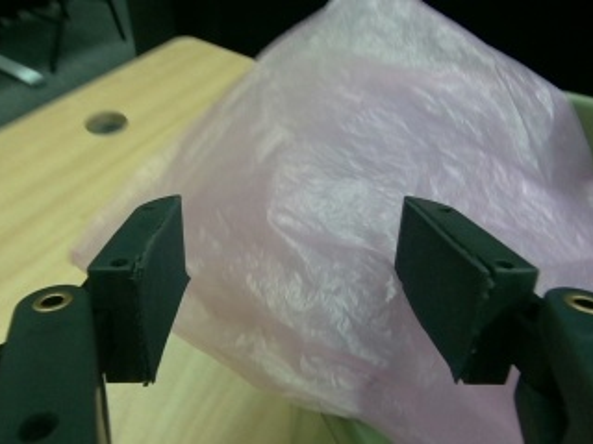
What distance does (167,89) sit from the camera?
1.739 feet

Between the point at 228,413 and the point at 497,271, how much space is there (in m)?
0.244

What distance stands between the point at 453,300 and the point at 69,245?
0.348 metres

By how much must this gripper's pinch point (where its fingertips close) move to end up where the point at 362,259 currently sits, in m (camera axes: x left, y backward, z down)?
(-0.023, -0.026, 0.005)

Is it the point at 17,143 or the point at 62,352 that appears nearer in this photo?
the point at 62,352

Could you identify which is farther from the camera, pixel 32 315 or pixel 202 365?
pixel 202 365

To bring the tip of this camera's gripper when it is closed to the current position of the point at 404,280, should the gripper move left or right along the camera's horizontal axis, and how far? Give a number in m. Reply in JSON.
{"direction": "right", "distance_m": 0.030}

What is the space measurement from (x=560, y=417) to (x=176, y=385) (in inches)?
10.19

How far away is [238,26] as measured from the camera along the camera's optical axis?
4.428 ft

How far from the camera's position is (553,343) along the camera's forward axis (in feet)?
0.222

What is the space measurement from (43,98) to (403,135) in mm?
1814

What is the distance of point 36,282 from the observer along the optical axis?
314 mm

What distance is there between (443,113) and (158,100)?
0.418m

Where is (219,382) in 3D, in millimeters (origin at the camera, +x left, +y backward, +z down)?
(56, -284, 115)

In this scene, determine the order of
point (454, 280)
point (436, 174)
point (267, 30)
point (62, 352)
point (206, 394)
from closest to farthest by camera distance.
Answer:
point (62, 352) → point (454, 280) → point (436, 174) → point (206, 394) → point (267, 30)

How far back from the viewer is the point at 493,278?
77mm

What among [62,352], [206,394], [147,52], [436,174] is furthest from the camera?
[147,52]

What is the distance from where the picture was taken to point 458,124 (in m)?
0.191

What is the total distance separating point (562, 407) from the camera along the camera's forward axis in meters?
0.069

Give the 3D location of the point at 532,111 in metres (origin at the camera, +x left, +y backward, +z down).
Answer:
(-0.112, -0.201, -0.052)

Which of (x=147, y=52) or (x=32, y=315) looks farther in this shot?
(x=147, y=52)

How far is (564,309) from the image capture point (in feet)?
0.231

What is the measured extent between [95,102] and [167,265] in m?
0.491

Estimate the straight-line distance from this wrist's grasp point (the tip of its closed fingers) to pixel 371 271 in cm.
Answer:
3.6

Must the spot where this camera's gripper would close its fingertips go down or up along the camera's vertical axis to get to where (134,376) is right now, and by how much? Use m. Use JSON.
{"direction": "down", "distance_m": 0.023}

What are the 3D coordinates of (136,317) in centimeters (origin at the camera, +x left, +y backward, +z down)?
(3.0, -7.3, 1.8)

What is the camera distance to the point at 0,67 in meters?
1.629
